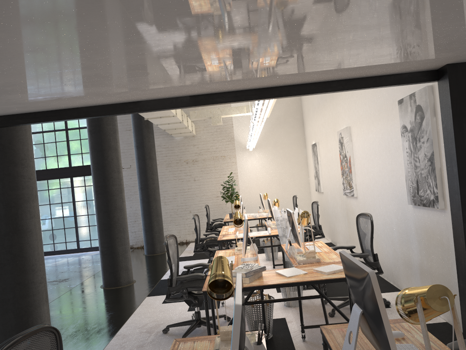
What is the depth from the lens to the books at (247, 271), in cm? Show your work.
Opposite edges: (233, 271), (265, 268)
Real size across the line of sight ≈ 29.5 cm
Apparent size = √((265 − 233)² + (271 − 268)²) = 32 px
Focal length ≈ 400 px
Depth = focal length × real size / apparent size = 400 × 29.5 / 32 = 368.8 cm
